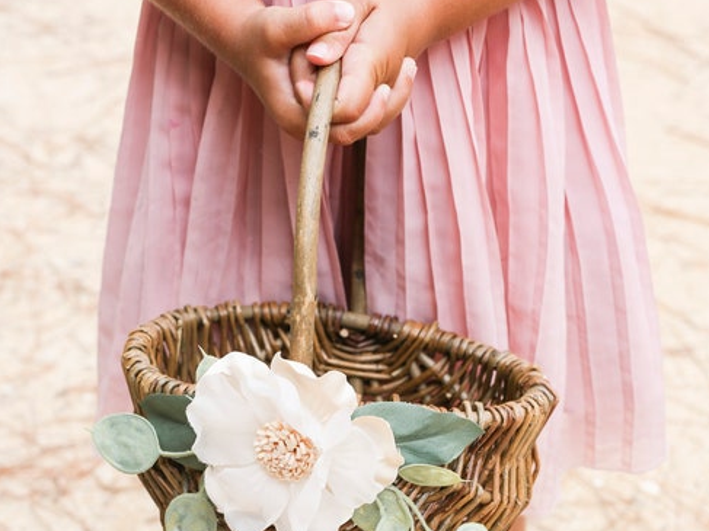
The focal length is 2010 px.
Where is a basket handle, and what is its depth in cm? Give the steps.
Pixel: (312, 214)
Edges: (297, 360), (323, 69)
Size in the image = sqrt((323 - 297)^2 + (360 - 69)^2) = 292 px
Real size: about 16.9 cm
Depth = focal length * real size / size in the image = 2010 * 16.9 / 292 = 116.3 cm
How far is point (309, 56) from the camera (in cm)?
117.4
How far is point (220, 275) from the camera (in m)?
1.393
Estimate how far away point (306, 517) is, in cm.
110.1
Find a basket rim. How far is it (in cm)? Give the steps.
Pixel: (339, 319)
Edges: (130, 332), (540, 371)
Size in the image = sqrt((540 - 130)^2 + (371 - 332)^2) = 412 px
Real size: about 26.2 cm
Depth = focal length * real size / size in the image = 2010 * 26.2 / 412 = 127.8 cm
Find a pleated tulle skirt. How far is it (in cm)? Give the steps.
Pixel: (436, 189)
Edges: (134, 80), (650, 285)
Size in the image = sqrt((650 - 134)^2 + (285 - 80)^2) = 555 px
Real size: about 37.4 cm
Depth = focal length * real size / size in the image = 2010 * 37.4 / 555 = 135.4 cm
